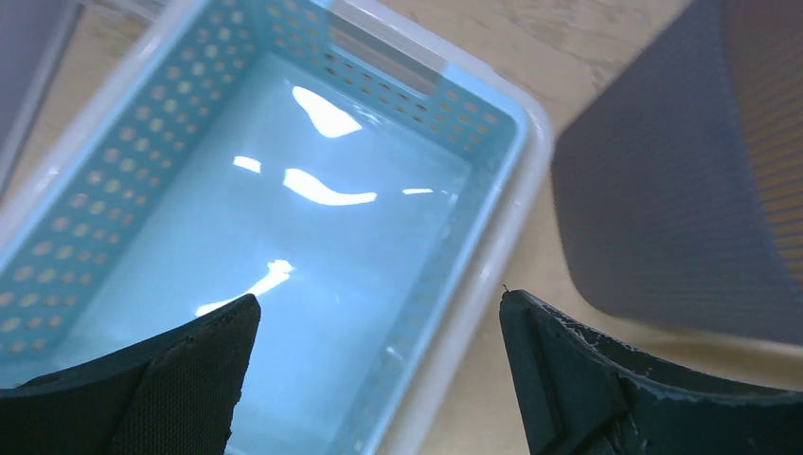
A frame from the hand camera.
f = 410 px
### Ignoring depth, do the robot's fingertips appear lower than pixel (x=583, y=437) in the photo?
No.

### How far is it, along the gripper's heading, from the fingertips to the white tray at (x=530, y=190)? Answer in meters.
0.121 m.

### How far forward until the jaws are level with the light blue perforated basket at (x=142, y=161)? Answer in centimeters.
12.2 cm.

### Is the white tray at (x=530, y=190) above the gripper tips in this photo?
Yes.

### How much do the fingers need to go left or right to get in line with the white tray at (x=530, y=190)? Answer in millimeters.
Right 90 mm.

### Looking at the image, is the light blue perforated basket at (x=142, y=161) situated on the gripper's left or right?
Left.

